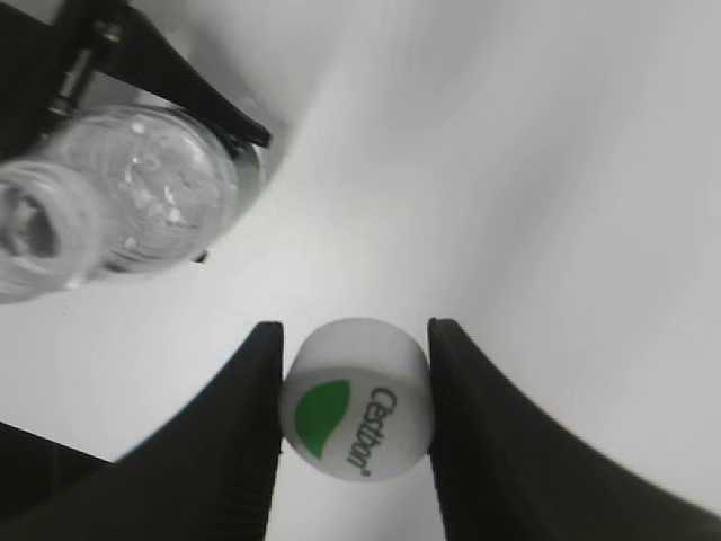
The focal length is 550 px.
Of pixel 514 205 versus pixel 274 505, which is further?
pixel 274 505

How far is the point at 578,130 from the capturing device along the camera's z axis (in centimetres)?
27.5

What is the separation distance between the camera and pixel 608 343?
1.001 ft

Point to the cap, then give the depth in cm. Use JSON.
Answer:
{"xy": [357, 414], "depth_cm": 10.4}

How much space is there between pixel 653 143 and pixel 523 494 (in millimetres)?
261

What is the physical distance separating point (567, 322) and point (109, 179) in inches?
9.53

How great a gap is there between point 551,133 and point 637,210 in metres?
0.061

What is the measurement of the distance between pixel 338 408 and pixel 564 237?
21.8 centimetres

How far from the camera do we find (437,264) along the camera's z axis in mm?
293

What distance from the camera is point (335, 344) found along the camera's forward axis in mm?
106

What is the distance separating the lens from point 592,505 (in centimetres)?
6.0

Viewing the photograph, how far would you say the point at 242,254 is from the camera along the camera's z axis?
291 millimetres

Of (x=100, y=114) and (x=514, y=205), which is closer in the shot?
(x=100, y=114)

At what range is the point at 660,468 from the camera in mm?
327

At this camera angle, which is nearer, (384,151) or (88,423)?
(384,151)

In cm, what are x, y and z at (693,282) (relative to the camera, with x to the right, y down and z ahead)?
(17.5, 1.7, 29.6)

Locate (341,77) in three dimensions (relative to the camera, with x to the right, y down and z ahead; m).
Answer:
(-0.010, -0.083, 0.268)

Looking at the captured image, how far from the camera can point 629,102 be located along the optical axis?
10.68 inches
